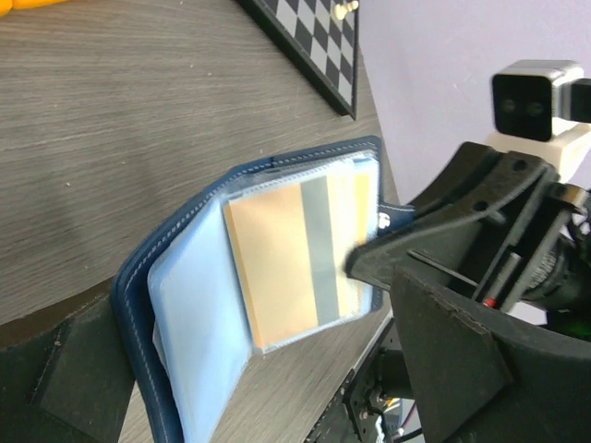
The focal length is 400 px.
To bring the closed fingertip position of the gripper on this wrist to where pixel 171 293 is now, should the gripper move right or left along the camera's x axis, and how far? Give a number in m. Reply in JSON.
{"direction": "left", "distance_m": 0.028}

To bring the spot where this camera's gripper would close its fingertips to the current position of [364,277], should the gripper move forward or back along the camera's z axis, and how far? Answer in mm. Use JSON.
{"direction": "forward", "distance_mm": 53}

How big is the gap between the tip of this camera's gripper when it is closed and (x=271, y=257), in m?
0.026

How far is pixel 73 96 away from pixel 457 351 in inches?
10.54

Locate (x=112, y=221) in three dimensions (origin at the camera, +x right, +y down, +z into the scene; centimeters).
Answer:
(-12.4, 0.0, 26.4)

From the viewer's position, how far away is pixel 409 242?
0.682 ft

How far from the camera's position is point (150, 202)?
29.2 centimetres

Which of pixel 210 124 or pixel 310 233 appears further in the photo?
pixel 210 124

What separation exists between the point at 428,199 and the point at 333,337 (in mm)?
289

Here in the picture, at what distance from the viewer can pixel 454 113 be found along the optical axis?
68.1 centimetres

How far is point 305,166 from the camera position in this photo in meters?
0.173

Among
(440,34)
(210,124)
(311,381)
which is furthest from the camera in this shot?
(440,34)

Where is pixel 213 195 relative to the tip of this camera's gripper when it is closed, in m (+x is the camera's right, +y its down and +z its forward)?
(-0.022, -0.029, 0.001)

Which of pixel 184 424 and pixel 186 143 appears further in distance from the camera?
pixel 186 143

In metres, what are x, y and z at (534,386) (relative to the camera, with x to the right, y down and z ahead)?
(0.040, 0.028, 0.068)

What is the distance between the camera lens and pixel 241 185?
158 mm

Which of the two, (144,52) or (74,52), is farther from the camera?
(144,52)

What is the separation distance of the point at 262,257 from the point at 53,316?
0.303ft

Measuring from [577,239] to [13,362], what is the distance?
0.309 metres

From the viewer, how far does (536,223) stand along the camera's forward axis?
0.228 meters

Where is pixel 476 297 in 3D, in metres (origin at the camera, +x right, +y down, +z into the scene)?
(0.100, 0.042, 0.226)

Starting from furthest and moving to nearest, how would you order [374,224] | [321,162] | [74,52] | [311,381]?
[311,381] → [74,52] → [374,224] → [321,162]

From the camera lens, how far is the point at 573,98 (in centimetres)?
22.7

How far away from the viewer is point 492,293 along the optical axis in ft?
0.744

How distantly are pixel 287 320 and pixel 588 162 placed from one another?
629mm

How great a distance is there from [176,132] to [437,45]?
520mm

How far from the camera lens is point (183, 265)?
0.411ft
